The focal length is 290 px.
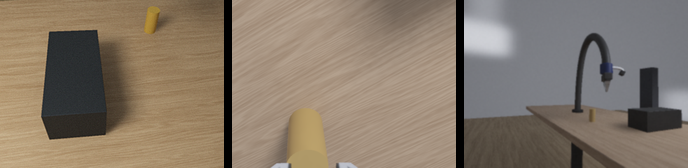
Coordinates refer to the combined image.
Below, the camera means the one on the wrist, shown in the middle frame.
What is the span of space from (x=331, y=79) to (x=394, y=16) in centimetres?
7.8

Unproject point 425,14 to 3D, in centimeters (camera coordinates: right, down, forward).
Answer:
(7.0, -6.0, 26.3)

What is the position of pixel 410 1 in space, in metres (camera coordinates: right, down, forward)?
(0.055, -0.070, 0.256)

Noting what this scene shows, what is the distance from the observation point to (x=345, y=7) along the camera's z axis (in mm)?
250

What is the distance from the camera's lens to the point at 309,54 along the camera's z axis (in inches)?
10.30

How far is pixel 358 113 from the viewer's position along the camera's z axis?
0.294 m

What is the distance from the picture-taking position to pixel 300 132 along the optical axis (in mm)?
244

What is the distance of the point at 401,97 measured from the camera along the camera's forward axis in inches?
11.55

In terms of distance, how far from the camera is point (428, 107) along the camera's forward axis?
0.302 m

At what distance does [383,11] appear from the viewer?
0.256 metres

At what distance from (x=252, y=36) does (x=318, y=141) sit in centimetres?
10.7

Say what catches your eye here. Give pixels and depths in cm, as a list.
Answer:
- cylinder (306, 146): 22.5 cm

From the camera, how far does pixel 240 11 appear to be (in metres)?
0.238
